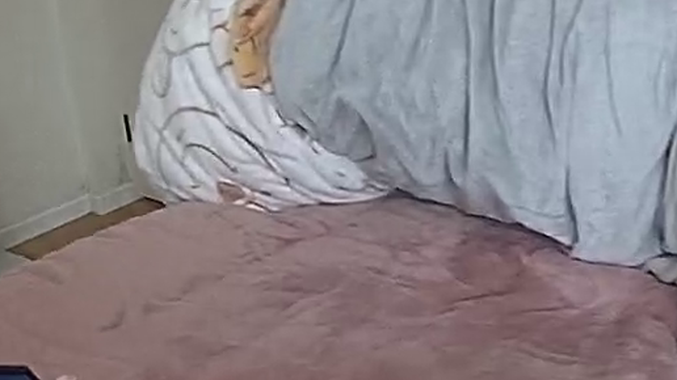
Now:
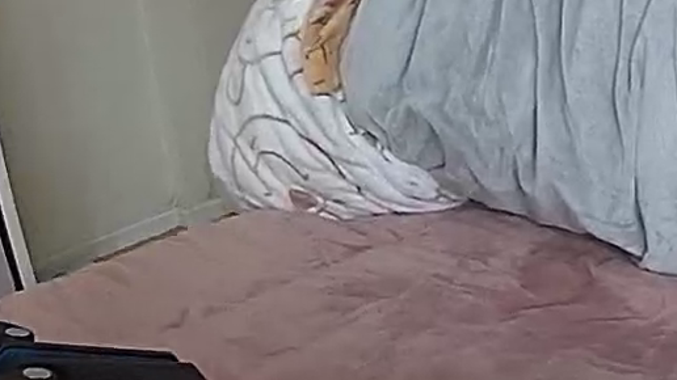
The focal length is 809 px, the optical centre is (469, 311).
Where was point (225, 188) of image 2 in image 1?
[146, 178]
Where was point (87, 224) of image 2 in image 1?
out of view
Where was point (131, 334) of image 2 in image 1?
[69, 339]
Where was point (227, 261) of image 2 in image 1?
[160, 257]
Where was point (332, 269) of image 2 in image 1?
[266, 263]
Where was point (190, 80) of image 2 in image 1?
[101, 64]
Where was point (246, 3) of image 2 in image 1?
out of view
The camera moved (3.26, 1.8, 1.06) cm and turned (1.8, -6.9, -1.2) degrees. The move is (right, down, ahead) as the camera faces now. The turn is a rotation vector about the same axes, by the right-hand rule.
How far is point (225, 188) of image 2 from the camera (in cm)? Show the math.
In image 1: (146, 178)
Lens distortion: too large to triangulate
Depth ≈ 106.9 cm
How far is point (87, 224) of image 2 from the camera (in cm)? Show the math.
In image 1: out of view, so can't triangulate
Depth ≈ 247.2 cm
